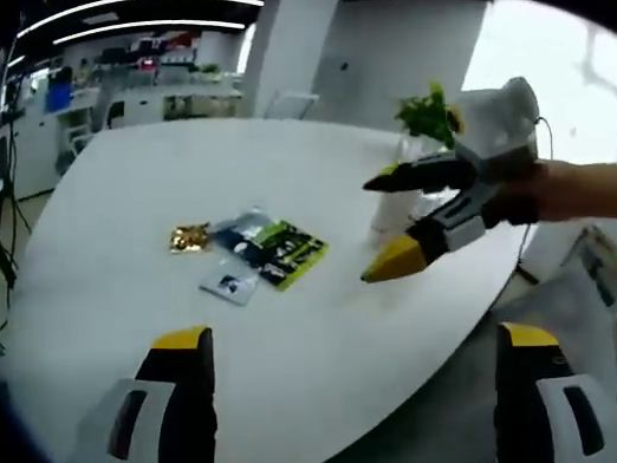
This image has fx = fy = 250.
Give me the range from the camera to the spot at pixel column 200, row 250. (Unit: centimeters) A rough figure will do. I'd say 33 cm.
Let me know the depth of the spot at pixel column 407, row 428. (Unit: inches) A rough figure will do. Depth: 7 in.
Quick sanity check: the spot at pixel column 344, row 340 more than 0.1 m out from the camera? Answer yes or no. yes
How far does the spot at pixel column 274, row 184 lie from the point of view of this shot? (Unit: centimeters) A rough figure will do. Approximately 54 cm.
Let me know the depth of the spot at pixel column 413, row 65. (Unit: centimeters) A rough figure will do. The spot at pixel column 413, row 65 sits about 218 cm away.
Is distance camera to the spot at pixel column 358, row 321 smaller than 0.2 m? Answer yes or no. no
